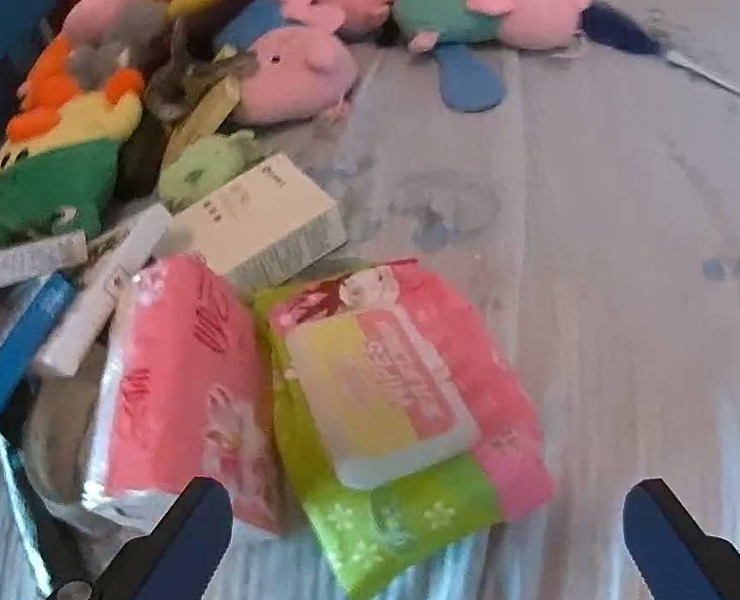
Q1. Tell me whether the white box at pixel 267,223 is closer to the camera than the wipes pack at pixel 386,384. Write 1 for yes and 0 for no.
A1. 0

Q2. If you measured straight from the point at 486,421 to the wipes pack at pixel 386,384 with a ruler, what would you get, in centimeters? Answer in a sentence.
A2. The straight-line distance between the point at 486,421 and the wipes pack at pixel 386,384 is 4.6 centimeters.

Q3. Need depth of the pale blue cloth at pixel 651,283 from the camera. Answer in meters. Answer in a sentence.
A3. The pale blue cloth at pixel 651,283 lies at roughly 0.280 meters from the camera.

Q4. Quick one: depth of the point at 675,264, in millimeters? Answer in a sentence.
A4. In this image, the depth of the point at 675,264 is roughly 285 millimeters.

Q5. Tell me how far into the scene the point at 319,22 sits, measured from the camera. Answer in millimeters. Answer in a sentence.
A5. The point at 319,22 appears at a camera distance of 415 millimeters.

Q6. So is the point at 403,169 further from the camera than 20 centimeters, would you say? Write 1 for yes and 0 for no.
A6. 1

